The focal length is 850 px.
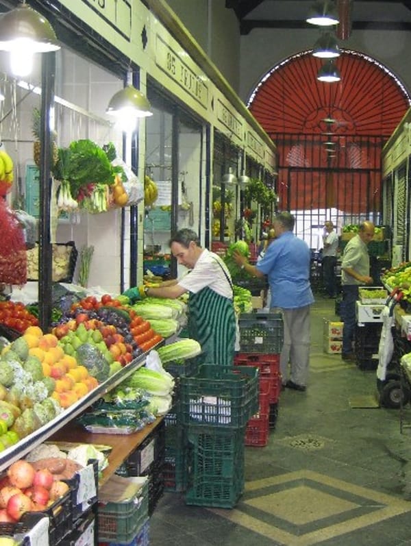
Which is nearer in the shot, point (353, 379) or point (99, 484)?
point (99, 484)

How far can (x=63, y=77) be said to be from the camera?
6953mm

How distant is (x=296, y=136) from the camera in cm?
2362

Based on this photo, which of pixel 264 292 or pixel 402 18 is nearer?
pixel 264 292

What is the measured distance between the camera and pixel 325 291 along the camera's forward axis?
23078mm

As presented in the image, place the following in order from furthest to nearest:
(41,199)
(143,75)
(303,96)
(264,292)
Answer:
(303,96)
(264,292)
(143,75)
(41,199)

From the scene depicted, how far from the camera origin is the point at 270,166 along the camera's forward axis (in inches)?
852

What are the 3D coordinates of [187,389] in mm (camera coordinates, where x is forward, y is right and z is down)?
(5434, -115, 741)

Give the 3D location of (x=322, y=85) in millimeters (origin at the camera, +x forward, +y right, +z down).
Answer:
(23234, 3177, -5106)

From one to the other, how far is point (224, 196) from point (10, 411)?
34.3ft

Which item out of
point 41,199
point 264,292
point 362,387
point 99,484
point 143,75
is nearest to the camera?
point 99,484

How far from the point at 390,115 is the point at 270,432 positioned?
1718 cm

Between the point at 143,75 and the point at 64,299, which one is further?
the point at 143,75

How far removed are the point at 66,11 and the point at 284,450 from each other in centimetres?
386

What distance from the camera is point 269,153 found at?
21453 mm

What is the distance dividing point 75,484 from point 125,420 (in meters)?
1.37

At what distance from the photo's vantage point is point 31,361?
3.93 metres

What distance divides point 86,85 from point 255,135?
11.2 m

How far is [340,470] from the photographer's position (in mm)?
6496

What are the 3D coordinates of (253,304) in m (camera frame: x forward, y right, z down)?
(11.12, 0.63, 0.41)

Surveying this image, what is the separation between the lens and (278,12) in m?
23.7

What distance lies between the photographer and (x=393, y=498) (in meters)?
5.84

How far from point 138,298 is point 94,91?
1.76 meters
